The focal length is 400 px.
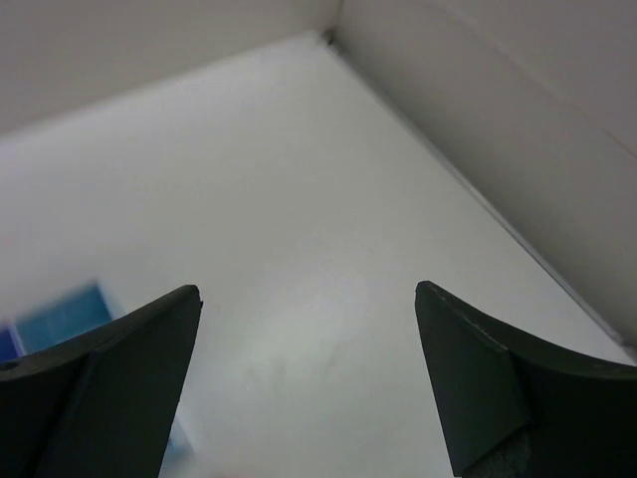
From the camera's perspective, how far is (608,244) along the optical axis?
18.68 inches

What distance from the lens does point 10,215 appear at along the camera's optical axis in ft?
1.385

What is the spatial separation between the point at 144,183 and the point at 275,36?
1.062ft

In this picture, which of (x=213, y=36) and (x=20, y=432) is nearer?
(x=20, y=432)

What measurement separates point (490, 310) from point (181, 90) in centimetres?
49.4

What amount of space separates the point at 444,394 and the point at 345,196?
404mm

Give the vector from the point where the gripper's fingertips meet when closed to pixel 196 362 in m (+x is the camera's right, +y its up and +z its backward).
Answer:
(-0.119, -0.102, -0.244)

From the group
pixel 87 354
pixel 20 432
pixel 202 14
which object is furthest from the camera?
pixel 202 14

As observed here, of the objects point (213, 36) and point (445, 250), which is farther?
point (213, 36)

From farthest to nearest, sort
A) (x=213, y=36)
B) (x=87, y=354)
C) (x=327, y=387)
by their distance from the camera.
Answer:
(x=213, y=36) > (x=327, y=387) > (x=87, y=354)

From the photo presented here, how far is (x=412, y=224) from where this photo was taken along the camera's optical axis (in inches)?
19.93

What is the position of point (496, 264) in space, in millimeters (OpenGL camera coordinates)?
(225, -29, -503)

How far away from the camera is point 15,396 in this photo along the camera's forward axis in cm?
6.0

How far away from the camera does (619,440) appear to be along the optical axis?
0.170 feet

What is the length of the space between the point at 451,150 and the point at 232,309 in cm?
39.8

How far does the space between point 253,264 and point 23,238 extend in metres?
0.244

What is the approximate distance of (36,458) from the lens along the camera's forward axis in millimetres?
66

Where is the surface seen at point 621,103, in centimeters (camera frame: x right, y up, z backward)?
(30.9, 14.2, -39.8)

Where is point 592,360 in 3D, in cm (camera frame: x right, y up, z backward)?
(5.2, -2.3, -7.4)

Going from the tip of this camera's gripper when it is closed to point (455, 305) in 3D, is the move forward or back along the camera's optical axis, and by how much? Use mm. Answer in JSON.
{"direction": "back", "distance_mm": 35}

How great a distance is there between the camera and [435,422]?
1.339 ft

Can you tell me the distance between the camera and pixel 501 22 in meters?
0.468

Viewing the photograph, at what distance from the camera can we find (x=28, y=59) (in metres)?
0.470

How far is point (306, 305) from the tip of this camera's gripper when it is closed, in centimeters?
29.3

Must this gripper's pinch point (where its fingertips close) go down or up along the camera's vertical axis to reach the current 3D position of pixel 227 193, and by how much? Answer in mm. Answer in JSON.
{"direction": "up", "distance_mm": 78}

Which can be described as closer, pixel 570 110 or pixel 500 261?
pixel 570 110

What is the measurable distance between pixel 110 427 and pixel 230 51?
0.598m
